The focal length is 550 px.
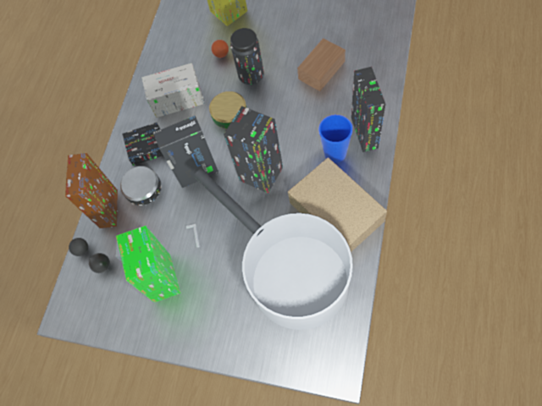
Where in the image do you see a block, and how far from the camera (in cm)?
(321,64), 125.6 cm

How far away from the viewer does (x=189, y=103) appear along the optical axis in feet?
4.198

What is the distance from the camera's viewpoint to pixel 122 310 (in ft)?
3.645

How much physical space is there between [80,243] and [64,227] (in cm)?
112.1

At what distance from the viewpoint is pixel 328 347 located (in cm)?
104.2

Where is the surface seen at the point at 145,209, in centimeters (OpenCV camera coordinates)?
(-27.6, 1.4, 119.9)

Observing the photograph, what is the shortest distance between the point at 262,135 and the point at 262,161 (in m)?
0.068

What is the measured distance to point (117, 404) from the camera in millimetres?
1882

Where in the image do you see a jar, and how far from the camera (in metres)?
(246,56), 1.204 metres

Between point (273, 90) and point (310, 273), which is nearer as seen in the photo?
point (310, 273)

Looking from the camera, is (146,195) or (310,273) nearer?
(310,273)

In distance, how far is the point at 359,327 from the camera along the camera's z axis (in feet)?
3.447

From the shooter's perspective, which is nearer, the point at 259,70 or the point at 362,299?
the point at 362,299

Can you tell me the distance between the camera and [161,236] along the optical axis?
1.169 meters

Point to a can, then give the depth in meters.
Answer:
(225,107), 1.244 meters

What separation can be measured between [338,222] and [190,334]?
36.8 cm

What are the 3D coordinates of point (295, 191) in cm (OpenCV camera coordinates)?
(4.9, -2.3, 111.7)

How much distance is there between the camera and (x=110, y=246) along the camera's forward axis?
1.171 m

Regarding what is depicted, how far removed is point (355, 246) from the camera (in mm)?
1104

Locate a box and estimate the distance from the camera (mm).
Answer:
(141, 144), 1233 mm

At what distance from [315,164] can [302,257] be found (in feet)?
0.714
